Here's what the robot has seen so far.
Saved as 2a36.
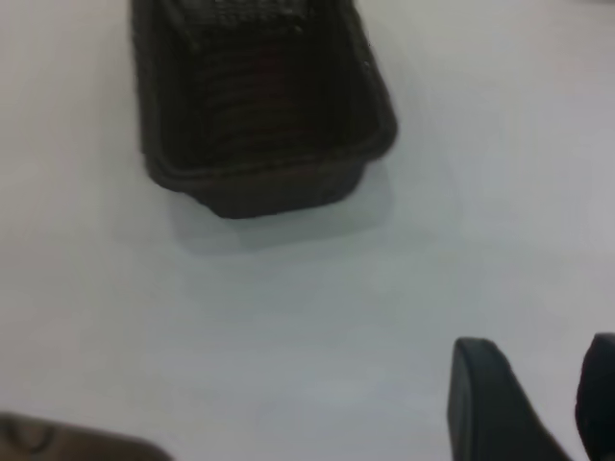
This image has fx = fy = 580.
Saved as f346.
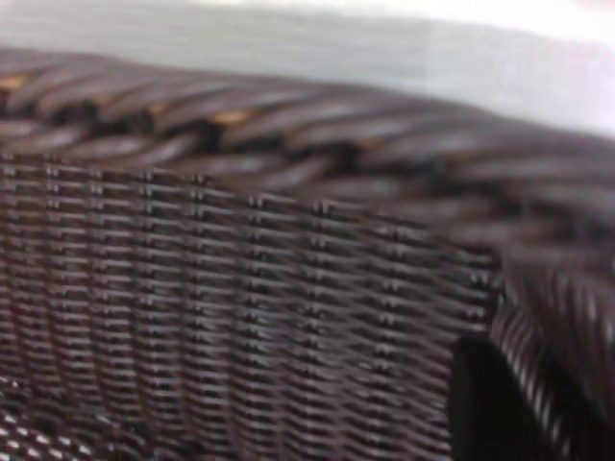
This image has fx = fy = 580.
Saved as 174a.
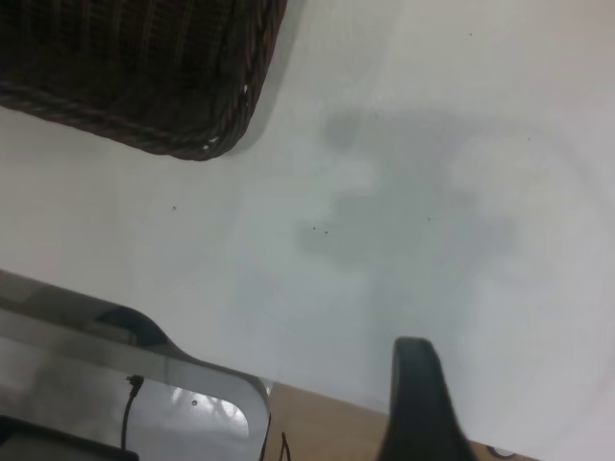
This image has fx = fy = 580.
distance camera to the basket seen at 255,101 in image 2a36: 57.9 centimetres
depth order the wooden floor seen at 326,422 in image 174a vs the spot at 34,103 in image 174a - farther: the wooden floor seen at 326,422 in image 174a
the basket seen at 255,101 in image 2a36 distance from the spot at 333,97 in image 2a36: 8.3 centimetres
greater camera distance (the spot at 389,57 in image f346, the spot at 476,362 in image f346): the spot at 389,57 in image f346
